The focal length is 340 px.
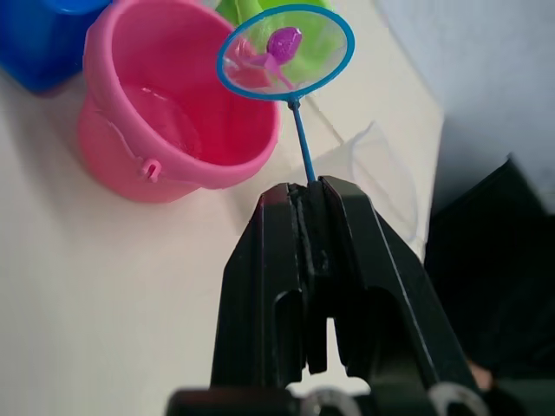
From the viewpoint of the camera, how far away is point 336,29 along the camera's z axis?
17.9 centimetres

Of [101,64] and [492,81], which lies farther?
[492,81]

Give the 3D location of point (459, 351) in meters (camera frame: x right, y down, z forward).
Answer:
(0.034, 0.027, 0.062)

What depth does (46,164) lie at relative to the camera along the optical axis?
0.214m

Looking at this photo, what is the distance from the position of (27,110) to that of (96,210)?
0.076 meters

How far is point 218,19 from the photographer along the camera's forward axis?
21.3 centimetres

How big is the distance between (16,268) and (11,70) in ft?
0.410

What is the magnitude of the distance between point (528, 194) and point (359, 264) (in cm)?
92.4

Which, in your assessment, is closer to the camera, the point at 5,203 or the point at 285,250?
the point at 285,250

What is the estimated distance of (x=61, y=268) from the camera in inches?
7.99

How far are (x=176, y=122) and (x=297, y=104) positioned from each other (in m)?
0.115

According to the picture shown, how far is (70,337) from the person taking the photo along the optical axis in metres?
0.195

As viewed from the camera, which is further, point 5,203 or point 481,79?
point 481,79

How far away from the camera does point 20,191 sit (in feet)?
0.655

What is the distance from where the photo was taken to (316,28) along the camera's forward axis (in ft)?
0.592

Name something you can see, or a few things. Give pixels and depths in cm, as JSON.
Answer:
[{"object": "pink fish", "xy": [282, 44], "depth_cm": 18.4}]

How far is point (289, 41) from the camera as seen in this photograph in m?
0.183

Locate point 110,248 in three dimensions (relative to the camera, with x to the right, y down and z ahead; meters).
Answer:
(-0.112, 0.029, 0.226)
